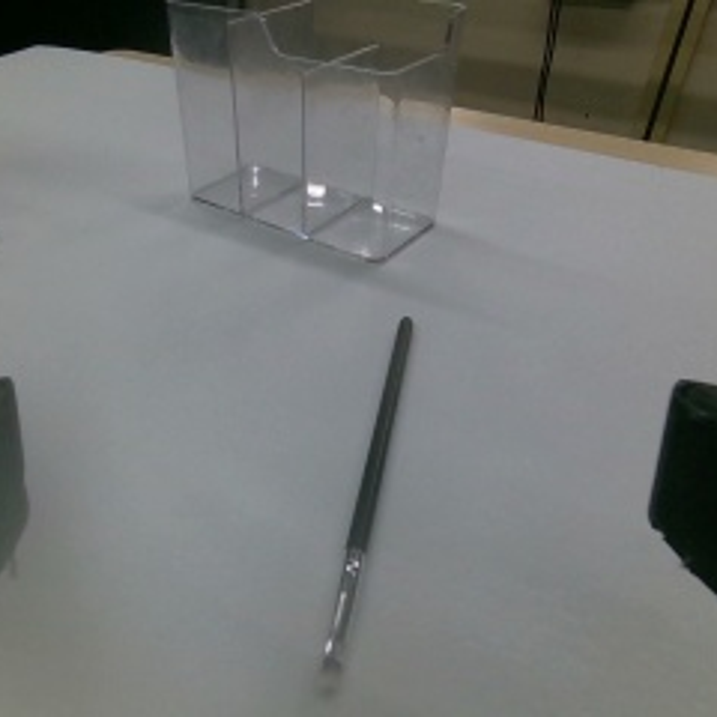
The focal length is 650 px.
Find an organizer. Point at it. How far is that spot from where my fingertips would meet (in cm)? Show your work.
Where the fingertips would meet: at (327, 407), depth ≈ 11.2 cm
Organizer: at (315, 103), depth ≈ 27.2 cm
Ahead = object depth − fingertip depth = 27.2 − 11.2 = 16.0 cm
Right of the fingertips ≈ 0.8 cm
Down from the fingertips ≈ -11.6 cm
Distance = √(ahead² + right² + down²) = √(16.0² + 0.8² + (-11.6)²) = 19.8 cm
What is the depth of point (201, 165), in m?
0.342
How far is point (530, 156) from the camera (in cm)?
39.4
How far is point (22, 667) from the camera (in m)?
0.155
